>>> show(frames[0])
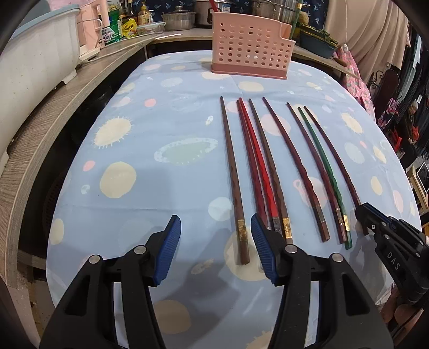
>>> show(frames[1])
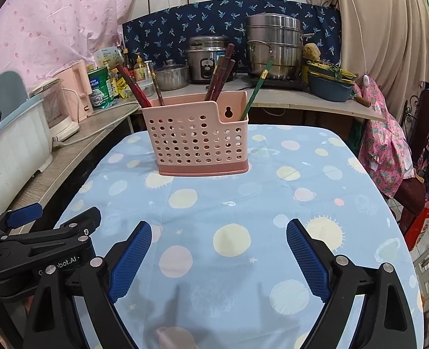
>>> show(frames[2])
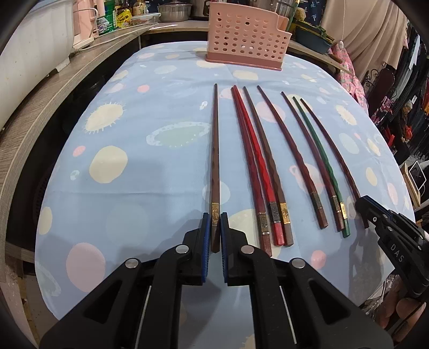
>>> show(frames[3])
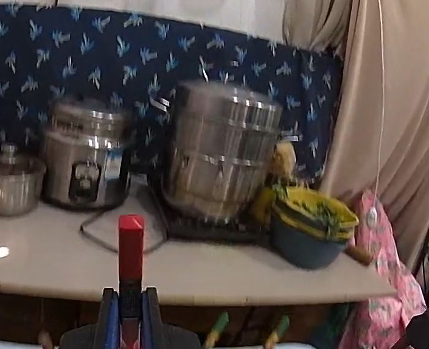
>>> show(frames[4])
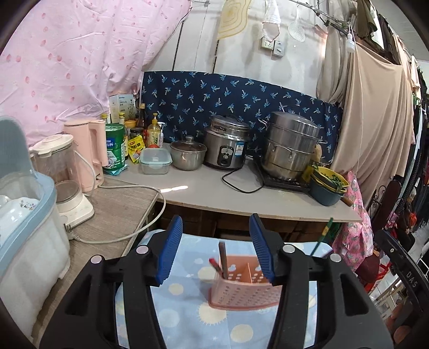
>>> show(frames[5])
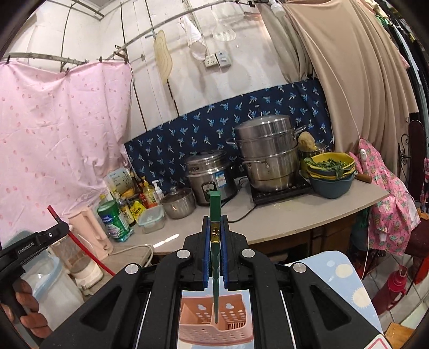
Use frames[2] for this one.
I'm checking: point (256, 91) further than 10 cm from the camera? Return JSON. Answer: {"answer": true}
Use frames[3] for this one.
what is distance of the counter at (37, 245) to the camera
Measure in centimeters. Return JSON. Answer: {"answer_cm": 69.5}
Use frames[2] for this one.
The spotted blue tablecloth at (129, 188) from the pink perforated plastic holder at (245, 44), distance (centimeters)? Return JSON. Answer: {"answer_cm": 34.6}
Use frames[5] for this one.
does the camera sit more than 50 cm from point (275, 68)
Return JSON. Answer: {"answer": true}
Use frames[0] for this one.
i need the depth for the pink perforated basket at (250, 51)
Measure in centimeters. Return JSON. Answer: {"answer_cm": 27.1}
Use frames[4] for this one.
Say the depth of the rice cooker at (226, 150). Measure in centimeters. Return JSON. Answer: {"answer_cm": 80.8}
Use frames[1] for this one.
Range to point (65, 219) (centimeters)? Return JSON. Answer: {"answer_cm": 28.6}
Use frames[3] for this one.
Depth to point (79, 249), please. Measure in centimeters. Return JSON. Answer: {"answer_cm": 72.4}
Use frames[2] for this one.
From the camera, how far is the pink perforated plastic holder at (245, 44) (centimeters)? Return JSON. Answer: {"answer_cm": 26.6}
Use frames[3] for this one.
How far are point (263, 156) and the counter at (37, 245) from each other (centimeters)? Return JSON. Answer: {"answer_cm": 55.4}
